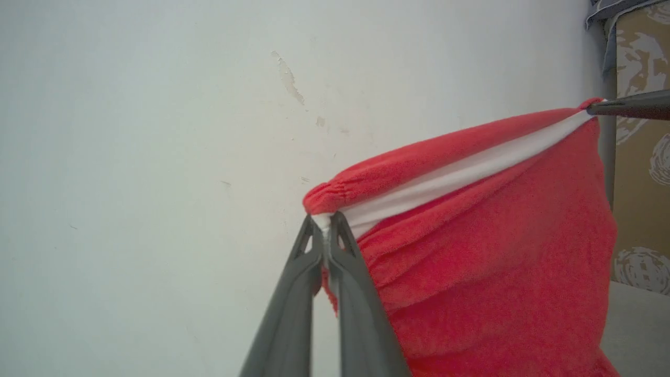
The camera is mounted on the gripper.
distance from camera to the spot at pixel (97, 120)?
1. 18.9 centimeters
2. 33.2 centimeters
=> 2
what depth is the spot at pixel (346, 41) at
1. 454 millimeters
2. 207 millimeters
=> 1
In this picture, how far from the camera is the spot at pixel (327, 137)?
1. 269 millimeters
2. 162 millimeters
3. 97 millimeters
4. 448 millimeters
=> 4
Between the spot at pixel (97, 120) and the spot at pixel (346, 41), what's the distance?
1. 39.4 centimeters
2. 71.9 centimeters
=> 1
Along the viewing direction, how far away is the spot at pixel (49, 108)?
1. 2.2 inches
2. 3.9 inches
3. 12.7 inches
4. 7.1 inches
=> 3
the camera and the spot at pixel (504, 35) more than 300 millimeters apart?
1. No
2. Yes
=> 2
